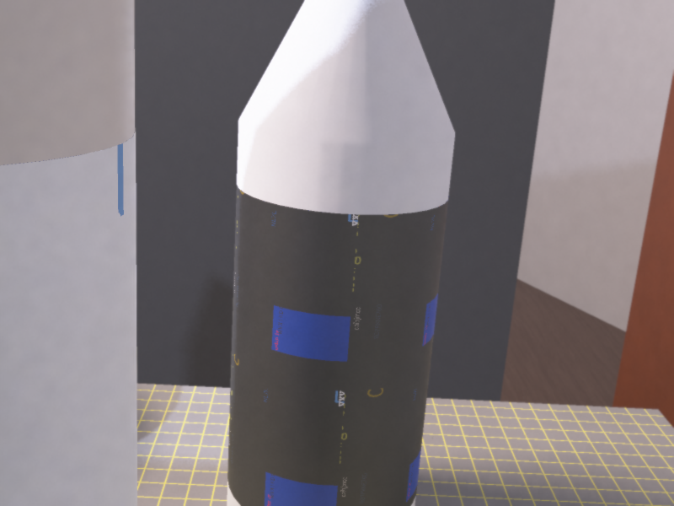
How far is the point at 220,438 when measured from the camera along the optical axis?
33.9 centimetres

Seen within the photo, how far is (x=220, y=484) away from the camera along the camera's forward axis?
308 mm

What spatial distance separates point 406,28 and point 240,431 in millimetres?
135

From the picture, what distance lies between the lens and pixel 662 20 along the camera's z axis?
2.692 metres

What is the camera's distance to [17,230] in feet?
0.396

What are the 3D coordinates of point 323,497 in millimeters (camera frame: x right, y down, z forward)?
(-4, 76, 254)

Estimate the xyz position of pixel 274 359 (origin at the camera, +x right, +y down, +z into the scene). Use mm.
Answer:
(-19, 32, 246)

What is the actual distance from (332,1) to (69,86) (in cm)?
12.4

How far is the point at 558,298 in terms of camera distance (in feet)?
10.593

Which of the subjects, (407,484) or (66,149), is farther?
(407,484)

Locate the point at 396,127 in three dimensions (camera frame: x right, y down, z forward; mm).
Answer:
(16, -34, 226)

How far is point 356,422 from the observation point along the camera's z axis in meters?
0.248

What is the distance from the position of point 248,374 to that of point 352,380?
3.4 centimetres

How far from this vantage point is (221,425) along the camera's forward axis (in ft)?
1.149

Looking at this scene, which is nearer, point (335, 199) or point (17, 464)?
point (17, 464)

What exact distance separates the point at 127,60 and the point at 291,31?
0.352 feet

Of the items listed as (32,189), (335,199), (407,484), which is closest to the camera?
(32,189)

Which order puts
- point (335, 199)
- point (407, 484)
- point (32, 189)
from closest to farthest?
point (32, 189) → point (335, 199) → point (407, 484)

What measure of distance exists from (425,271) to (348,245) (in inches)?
1.13

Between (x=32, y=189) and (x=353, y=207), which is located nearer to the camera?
(x=32, y=189)

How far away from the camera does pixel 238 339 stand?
25.9 centimetres

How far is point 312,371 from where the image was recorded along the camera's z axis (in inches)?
9.55

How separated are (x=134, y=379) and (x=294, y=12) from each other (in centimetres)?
52.5
